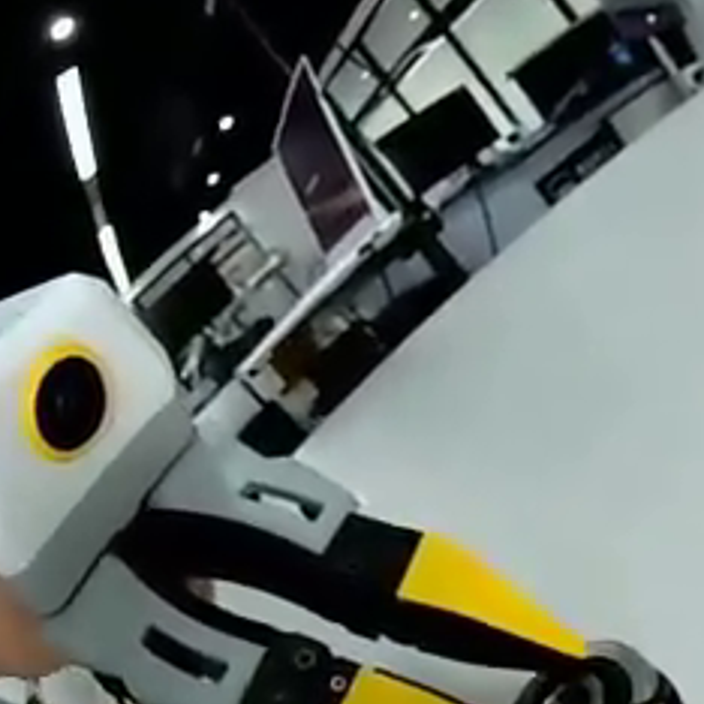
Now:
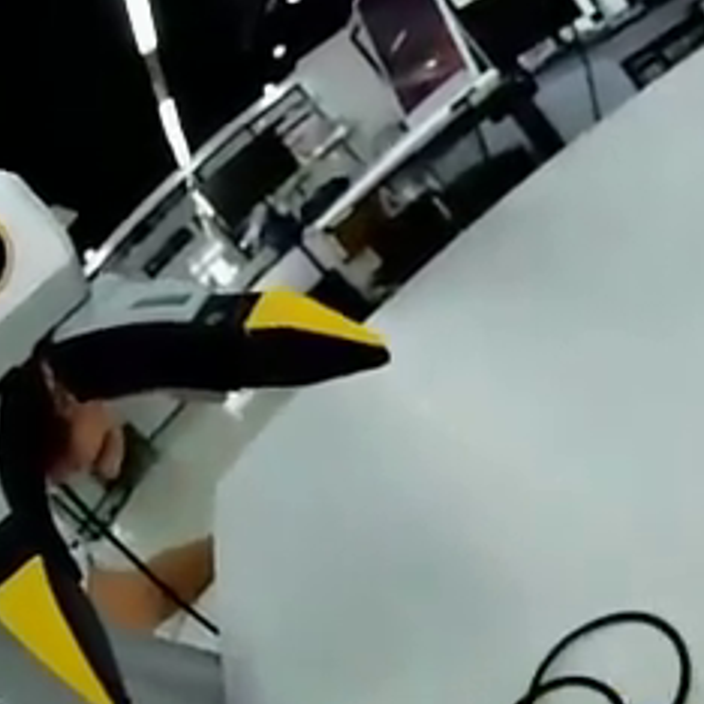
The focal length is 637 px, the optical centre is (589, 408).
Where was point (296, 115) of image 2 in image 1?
[230, 244]
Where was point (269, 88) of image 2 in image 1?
[204, 216]
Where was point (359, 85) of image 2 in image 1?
[288, 217]
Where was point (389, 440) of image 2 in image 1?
hidden
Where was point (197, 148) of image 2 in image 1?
[136, 276]
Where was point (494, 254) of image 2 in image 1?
[400, 390]
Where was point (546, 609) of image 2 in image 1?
hidden
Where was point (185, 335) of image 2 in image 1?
moved
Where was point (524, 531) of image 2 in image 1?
hidden
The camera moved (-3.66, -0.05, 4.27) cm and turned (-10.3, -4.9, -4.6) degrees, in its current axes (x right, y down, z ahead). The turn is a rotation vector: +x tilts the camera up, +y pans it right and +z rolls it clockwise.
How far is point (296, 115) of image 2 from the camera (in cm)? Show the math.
In image 1: (230, 244)
Lens distortion: too large to triangulate
Depth by eye ≈ 334.1 cm
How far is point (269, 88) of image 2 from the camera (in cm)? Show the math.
In image 1: (204, 216)
Lens distortion: too large to triangulate
Depth by eye ≈ 328.3 cm
